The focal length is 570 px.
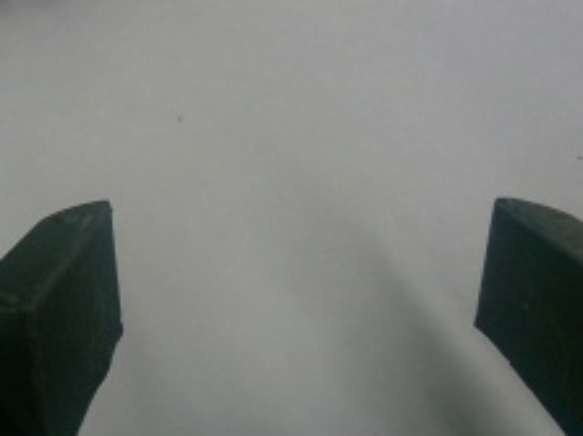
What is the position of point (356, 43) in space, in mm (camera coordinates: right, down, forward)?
(19, -53, 176)

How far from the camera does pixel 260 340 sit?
0.144m

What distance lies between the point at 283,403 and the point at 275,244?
0.138 ft

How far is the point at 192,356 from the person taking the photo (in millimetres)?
146

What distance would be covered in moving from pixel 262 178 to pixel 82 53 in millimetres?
85

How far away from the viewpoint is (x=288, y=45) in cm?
18.0

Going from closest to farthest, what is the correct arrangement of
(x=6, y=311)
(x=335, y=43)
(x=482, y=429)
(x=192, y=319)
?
(x=6, y=311) < (x=482, y=429) < (x=192, y=319) < (x=335, y=43)

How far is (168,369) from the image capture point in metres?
0.145

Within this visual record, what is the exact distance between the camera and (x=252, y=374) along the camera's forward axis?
0.463 ft

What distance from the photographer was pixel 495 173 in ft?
0.496

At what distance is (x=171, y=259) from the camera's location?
0.158 m

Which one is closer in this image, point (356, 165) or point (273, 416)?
point (273, 416)

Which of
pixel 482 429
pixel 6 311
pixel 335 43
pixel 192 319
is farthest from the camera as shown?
pixel 335 43

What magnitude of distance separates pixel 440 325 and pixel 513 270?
4.6 cm

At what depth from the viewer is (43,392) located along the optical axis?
69 millimetres

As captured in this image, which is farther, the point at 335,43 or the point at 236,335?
the point at 335,43

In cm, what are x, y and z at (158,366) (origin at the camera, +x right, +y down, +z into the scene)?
(-3.5, 3.9, 14.6)

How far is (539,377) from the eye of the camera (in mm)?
89

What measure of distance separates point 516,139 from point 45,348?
129 mm

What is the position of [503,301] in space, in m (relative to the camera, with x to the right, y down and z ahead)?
(0.036, 0.014, 0.098)

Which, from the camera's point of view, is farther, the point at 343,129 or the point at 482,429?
the point at 343,129

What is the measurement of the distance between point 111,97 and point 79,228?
0.355 ft

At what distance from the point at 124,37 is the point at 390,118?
0.096 meters
